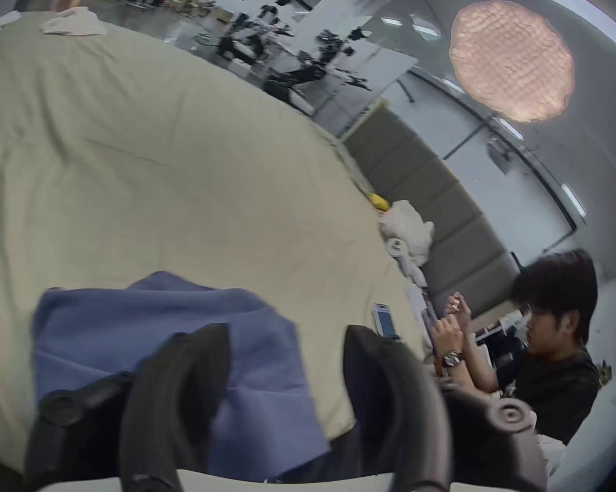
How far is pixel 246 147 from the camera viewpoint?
36.8cm

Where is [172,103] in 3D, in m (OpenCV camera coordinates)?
(-0.225, -0.239, 0.279)

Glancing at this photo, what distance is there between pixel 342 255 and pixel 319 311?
0.483ft

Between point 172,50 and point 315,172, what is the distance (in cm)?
56.6

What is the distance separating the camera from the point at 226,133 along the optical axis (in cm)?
34.8

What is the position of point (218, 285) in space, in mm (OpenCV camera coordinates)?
(-86, 39, 203)

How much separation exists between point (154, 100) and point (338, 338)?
0.46 m

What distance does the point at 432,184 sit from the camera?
2.929 ft

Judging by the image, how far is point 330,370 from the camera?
0.814 ft

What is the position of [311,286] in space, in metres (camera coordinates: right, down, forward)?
(0.006, 0.055, 0.306)

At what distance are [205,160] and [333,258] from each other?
0.837 feet

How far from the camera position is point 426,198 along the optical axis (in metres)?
0.91

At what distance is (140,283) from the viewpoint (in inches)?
5.79

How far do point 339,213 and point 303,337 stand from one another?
32.9cm

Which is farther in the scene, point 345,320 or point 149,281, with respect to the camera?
point 345,320

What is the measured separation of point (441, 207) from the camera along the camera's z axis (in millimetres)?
850

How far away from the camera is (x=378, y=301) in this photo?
0.43 m

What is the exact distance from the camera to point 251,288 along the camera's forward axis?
0.23 meters

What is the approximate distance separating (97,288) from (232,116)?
415 millimetres
